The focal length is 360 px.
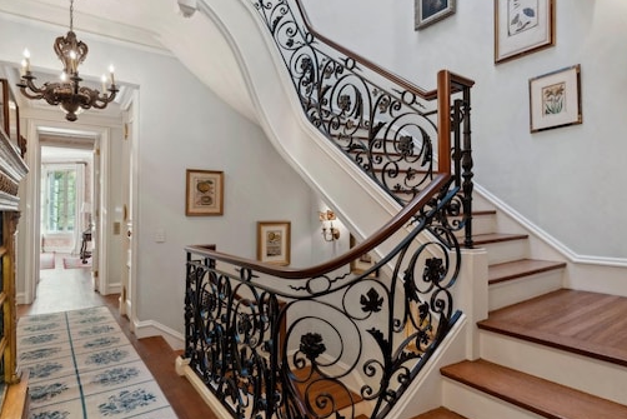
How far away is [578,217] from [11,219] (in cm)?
374

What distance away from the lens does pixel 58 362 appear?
314cm

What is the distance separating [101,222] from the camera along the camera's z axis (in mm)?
5913

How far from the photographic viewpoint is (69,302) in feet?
16.9

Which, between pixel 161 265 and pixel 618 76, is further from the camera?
pixel 161 265

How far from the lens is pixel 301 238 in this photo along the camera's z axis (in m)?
5.11

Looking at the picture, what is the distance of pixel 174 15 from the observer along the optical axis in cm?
336

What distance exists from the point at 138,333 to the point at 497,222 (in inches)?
143

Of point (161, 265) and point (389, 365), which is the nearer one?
point (389, 365)

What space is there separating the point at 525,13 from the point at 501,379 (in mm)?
2846

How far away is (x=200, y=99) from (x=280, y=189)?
144 cm

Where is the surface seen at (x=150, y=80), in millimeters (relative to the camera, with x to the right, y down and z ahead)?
(-1705, -1361, 4000)

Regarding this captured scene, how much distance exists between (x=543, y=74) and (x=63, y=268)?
9.37 metres

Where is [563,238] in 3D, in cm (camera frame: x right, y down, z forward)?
(187, 21, 258)

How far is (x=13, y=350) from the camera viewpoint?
87.9 inches

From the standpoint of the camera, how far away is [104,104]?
3.26 metres

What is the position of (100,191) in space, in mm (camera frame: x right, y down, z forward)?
(-3424, -284, 6190)

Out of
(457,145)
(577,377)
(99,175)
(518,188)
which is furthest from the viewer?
(99,175)

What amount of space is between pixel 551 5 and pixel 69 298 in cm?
654

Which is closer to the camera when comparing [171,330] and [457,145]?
[457,145]

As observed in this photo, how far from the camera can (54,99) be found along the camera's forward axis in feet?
9.86

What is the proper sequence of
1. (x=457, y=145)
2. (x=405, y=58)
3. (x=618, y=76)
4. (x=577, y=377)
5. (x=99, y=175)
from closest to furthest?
(x=577, y=377)
(x=457, y=145)
(x=618, y=76)
(x=405, y=58)
(x=99, y=175)

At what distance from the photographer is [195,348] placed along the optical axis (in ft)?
9.44
